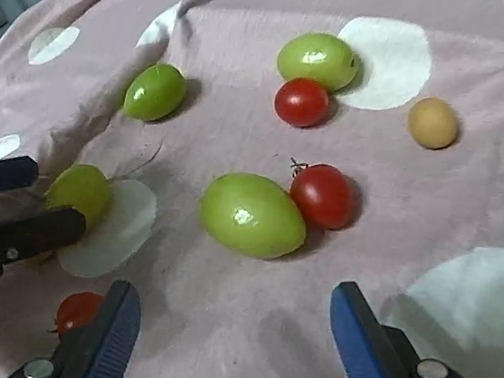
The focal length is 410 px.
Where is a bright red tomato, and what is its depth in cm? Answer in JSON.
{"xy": [302, 101], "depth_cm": 22.5}
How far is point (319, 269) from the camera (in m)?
0.178
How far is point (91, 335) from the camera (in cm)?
8.8
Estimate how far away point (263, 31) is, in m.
0.279
